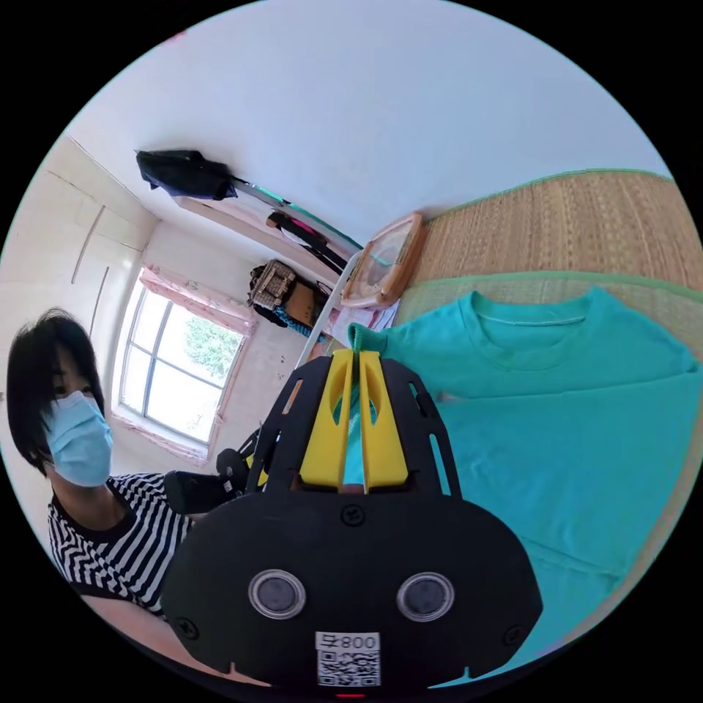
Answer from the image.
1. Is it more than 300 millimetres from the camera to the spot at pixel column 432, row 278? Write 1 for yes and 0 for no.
1
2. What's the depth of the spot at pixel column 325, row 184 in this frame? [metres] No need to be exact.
approx. 0.74 metres
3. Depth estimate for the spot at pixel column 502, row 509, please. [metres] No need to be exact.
approx. 0.20 metres
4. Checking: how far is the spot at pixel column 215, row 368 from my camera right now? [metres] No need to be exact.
approx. 3.08 metres
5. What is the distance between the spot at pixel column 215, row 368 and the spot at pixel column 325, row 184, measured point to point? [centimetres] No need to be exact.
approx. 339 centimetres
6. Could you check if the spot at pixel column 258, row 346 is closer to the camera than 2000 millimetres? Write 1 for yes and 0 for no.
0
